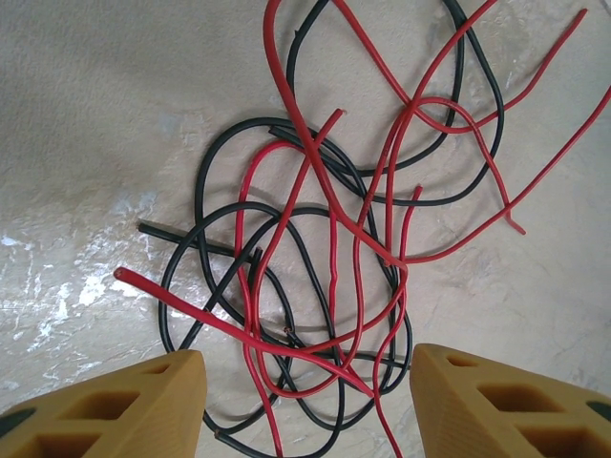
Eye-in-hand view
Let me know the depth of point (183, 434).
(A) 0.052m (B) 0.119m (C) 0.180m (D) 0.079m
D
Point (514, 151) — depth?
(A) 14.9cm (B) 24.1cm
B
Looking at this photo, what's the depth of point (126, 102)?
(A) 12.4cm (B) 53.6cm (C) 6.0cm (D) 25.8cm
A
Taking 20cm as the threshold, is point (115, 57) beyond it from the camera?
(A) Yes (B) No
B
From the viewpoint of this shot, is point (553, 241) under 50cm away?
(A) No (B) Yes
B
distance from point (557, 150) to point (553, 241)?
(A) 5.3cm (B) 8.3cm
B
